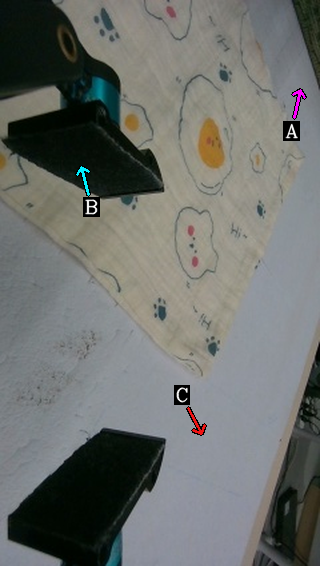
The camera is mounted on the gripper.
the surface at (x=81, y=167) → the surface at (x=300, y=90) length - 383 millimetres.
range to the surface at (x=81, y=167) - 81 millimetres.
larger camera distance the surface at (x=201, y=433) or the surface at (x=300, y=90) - The surface at (x=300, y=90).
